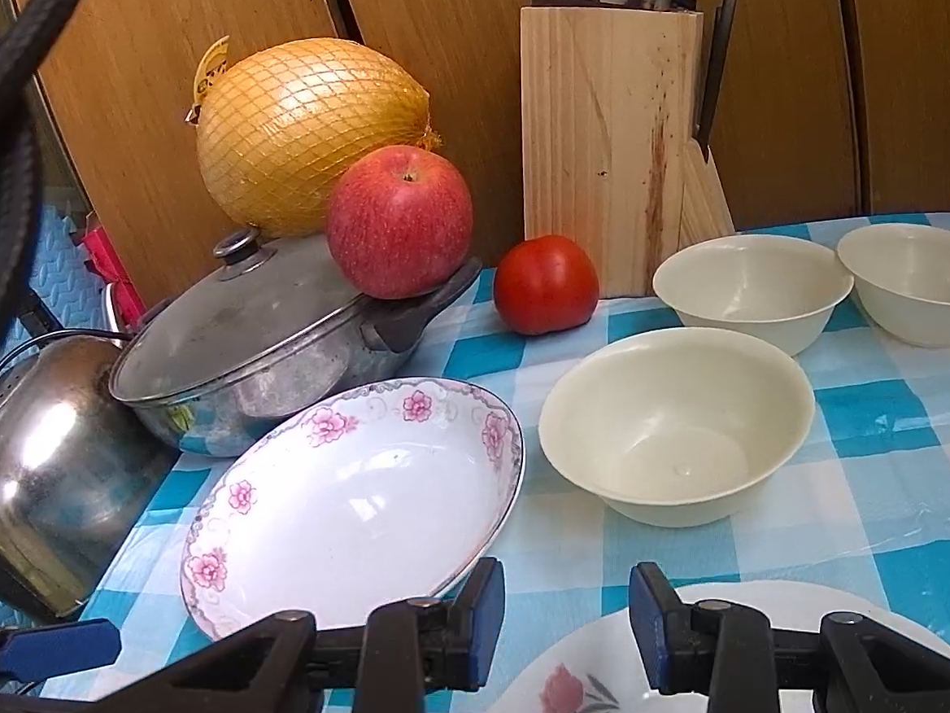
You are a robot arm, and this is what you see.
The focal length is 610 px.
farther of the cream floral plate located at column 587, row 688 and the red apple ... The red apple.
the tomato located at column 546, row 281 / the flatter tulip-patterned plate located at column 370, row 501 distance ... 17.8 centimeters.
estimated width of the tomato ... 7.0 centimeters.
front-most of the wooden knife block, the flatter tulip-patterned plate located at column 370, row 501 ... The flatter tulip-patterned plate.
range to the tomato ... 38.4 centimeters.
